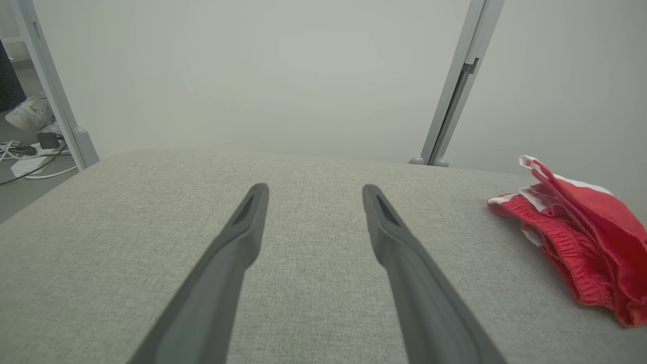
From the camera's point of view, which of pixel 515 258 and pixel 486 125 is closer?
pixel 515 258

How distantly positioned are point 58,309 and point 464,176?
46.8 centimetres

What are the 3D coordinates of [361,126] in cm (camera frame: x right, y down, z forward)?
(10.1, -12.4, 65.2)

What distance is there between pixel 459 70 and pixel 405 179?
0.398 m

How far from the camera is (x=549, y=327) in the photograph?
0.173 m

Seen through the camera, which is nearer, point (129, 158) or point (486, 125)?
point (129, 158)

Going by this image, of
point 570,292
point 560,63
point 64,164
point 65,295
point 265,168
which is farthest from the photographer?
point 64,164

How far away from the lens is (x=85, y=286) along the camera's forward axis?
0.585ft

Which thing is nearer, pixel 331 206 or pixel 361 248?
pixel 361 248

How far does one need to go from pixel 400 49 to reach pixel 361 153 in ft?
0.895

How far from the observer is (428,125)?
2.120 feet

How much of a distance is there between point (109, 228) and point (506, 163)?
34.19 inches

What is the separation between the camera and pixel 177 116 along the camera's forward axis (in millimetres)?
660

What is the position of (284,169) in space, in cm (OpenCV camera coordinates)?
(-5.4, -0.6, 34.8)

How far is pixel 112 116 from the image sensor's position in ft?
2.201

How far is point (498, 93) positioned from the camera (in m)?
0.597

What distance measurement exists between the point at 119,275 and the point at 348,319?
0.182 metres

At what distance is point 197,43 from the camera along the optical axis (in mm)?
562

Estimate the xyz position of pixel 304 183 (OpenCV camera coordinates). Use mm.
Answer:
(-25, 12, 317)

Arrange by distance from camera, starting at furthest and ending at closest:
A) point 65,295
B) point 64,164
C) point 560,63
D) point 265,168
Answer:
point 64,164 → point 560,63 → point 265,168 → point 65,295

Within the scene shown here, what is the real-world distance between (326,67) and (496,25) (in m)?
0.381

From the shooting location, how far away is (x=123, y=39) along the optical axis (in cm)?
56.3

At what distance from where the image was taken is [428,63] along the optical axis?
56.8 centimetres
